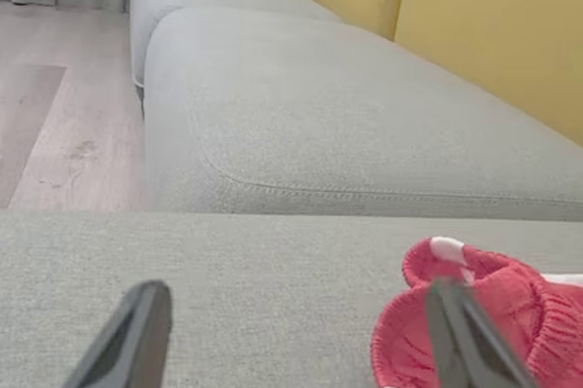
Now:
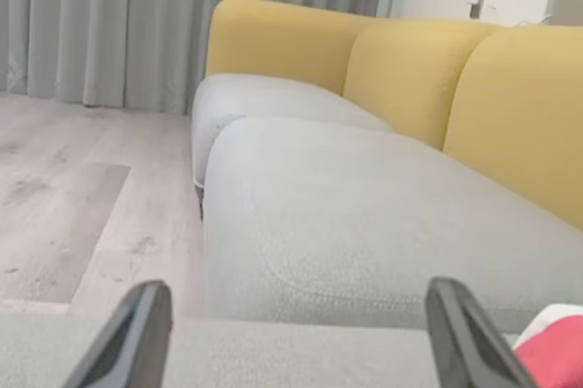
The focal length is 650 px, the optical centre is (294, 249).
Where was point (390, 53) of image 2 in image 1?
out of view
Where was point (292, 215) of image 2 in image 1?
[232, 104]
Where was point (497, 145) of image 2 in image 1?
[449, 32]
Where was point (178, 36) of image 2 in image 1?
out of view
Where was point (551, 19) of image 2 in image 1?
out of view
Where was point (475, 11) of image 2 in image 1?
out of view
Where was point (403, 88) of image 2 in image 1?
out of view
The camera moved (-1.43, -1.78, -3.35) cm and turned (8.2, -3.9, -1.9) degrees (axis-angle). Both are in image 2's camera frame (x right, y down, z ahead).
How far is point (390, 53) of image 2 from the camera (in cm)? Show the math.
Match in image 1: out of view, so can't triangulate
Depth by eye ≈ 220.5 cm
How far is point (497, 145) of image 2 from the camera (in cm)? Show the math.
Match in image 1: (449, 32)
Lens distortion: small
With the camera's turn undone = (449, 32) rotated by (-8.2, 3.9, 1.9) degrees = (496, 134)
Parallax in y = 134 - 145 = -11 px
Pixels from centre = 134 - 249 = -115 px
Depth = (focal length * move down - pixels from centre * move ahead) / parallax = (650 * (-1.78) - (-115) * (-3.35)) / (-11) = (-1157 - 385.25) / (-11) = -1542.25 / (-11) = 140.2 cm
